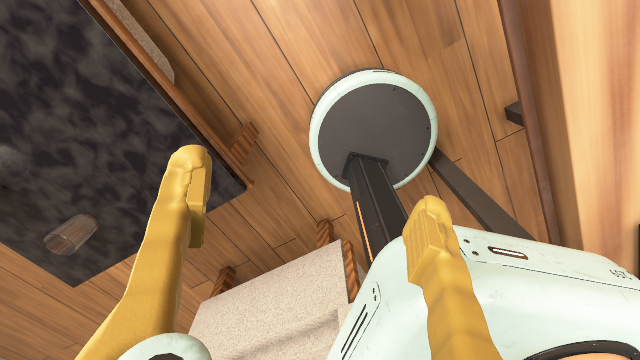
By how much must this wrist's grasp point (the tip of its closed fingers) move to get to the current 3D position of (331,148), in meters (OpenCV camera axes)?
(0.040, -0.112, 0.739)

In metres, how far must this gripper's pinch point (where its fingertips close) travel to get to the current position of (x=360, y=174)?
0.656

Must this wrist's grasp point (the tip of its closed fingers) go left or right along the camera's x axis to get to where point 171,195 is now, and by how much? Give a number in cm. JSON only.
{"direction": "left", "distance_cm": 5.0}

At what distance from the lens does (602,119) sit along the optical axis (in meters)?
0.233

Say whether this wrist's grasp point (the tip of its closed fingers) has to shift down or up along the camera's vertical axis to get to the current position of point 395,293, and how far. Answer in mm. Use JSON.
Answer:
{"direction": "down", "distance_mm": 78}

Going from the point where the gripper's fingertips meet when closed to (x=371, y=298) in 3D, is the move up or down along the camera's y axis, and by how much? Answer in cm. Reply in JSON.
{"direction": "down", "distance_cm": 9.5}

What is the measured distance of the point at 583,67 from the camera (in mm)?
212

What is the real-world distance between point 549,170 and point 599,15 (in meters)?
0.158

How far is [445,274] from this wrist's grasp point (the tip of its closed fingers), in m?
0.068

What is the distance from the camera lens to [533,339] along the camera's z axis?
19.5 centimetres

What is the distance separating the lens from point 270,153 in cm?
109.6

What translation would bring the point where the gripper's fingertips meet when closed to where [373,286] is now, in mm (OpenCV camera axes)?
(49, 85, 95)

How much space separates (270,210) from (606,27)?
45.58 inches

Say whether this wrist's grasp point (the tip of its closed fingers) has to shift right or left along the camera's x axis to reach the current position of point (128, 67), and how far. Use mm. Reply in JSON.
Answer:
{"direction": "left", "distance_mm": 389}

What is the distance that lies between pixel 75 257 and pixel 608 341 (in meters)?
1.122

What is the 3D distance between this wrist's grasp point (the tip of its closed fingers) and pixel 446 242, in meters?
0.063

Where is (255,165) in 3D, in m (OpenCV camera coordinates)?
(-0.273, -0.061, 1.121)

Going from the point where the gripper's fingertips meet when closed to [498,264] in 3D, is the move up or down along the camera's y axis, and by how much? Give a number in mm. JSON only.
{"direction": "down", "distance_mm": 54}

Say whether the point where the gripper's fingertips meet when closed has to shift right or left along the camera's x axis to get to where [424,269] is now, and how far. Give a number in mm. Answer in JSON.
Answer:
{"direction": "right", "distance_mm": 45}

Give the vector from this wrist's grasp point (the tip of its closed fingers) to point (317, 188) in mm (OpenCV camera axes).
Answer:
(-9, 30, 1047)
